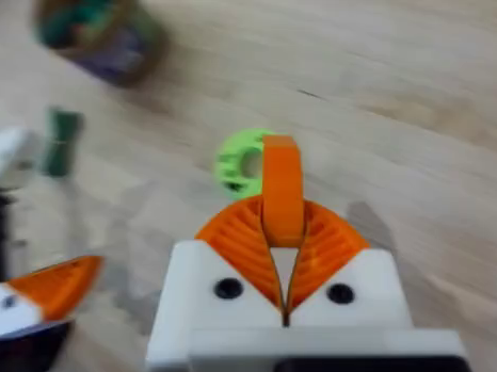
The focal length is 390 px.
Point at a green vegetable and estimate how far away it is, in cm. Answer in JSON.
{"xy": [61, 141], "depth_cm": 57.2}
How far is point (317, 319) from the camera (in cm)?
12.7
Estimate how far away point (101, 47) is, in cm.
48.2
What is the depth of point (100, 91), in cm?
58.8
